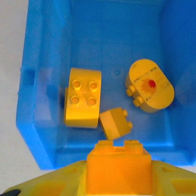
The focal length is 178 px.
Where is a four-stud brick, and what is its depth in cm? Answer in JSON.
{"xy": [83, 98], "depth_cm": 17.3}
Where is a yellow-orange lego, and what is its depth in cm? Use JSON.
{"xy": [118, 170], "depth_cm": 8.5}
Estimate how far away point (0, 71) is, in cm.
22.1
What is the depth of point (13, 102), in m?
0.216
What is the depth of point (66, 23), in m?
0.206
